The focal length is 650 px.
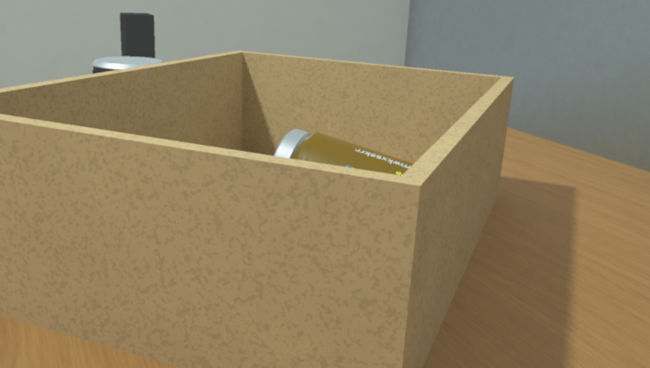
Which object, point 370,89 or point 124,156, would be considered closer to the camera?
point 124,156

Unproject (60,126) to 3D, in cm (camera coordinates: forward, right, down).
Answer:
(33.6, -13.7, -3.0)

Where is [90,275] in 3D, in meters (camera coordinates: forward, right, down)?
(0.350, -0.126, 0.049)

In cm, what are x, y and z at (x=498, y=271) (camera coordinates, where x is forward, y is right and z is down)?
(48.3, 12.9, 6.5)

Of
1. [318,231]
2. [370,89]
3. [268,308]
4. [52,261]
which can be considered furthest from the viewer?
[370,89]

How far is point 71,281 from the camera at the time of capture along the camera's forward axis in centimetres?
35.6

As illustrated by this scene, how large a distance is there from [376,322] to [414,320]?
0.075 feet

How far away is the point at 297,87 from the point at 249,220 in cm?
41.5

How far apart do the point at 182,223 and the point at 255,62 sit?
1.382 ft

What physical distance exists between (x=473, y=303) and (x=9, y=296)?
28.8cm

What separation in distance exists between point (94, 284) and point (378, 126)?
1.287ft

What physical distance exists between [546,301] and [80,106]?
1.197ft

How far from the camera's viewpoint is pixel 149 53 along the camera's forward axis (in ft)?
8.393

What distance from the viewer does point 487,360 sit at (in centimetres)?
36.6

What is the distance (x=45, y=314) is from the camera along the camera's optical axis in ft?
1.216

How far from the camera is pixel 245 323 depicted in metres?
0.321

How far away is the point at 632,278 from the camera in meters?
0.483

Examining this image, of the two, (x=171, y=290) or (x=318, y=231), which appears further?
(x=171, y=290)

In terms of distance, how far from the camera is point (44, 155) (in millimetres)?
340

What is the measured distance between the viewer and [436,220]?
0.323 m

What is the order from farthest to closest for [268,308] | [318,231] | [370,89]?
[370,89] → [268,308] → [318,231]

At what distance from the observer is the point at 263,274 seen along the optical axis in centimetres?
30.9
